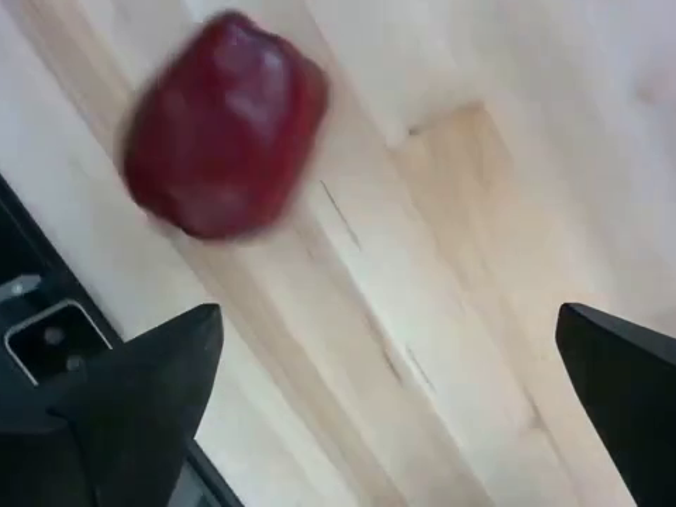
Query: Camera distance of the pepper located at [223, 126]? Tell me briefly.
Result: The depth of the pepper located at [223, 126] is 15.5 cm.
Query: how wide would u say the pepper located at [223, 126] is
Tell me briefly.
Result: The physical width of the pepper located at [223, 126] comes out to 6.1 cm.
